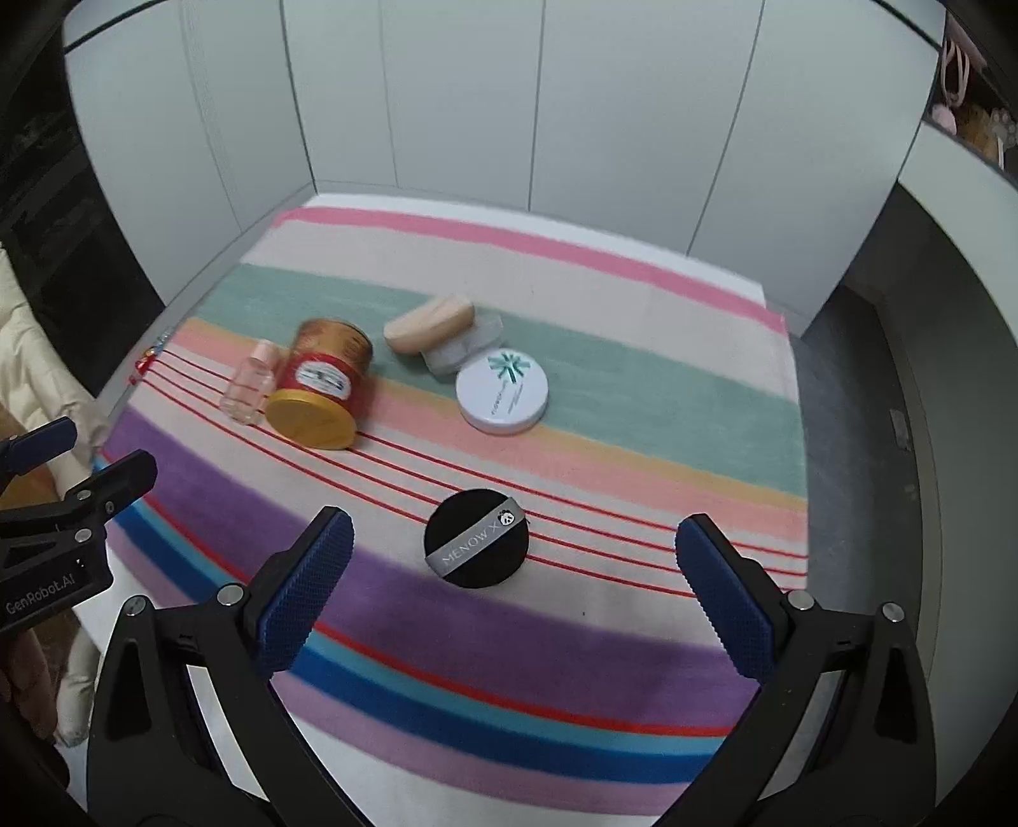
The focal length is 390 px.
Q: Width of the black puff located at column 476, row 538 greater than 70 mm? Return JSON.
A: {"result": false}
